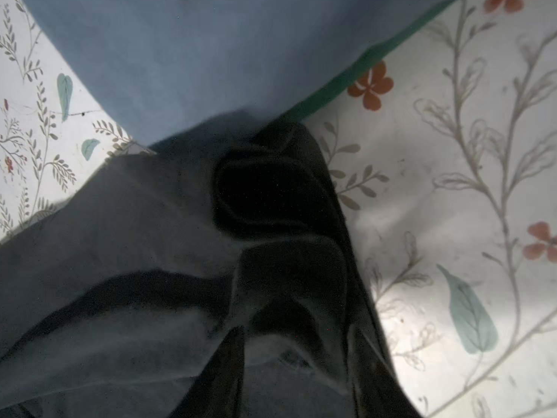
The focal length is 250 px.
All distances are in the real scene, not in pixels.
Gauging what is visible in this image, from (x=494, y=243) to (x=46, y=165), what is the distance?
0.979 ft

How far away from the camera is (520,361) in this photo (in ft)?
0.294

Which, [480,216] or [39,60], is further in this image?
[39,60]

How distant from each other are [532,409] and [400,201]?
0.087 metres

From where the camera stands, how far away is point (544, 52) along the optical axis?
0.069m

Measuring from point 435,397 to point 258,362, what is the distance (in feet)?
0.270

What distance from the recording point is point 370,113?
96 millimetres

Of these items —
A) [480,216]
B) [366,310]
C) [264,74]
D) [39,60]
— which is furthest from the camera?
[39,60]

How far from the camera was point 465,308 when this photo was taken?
9.5cm

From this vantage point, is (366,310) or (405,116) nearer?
(405,116)

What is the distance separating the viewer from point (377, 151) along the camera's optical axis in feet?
0.320

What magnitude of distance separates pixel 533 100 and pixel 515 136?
0.011m

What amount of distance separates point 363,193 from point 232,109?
0.061 m

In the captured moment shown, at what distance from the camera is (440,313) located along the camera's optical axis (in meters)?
0.099

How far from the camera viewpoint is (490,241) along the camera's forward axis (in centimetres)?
8.6

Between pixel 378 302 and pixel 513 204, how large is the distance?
0.201 ft

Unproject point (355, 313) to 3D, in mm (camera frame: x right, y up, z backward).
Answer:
(34, -43, -111)

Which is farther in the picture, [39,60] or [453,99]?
[39,60]

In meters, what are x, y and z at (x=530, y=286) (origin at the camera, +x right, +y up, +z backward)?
(0.088, -0.025, -0.083)

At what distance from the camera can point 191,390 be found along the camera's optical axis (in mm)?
67

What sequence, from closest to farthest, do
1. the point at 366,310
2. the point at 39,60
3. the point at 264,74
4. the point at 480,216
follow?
1. the point at 264,74
2. the point at 480,216
3. the point at 366,310
4. the point at 39,60

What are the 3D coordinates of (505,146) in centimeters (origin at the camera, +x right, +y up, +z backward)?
(7.6, 1.9, -7.8)

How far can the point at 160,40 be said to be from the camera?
0.072 meters
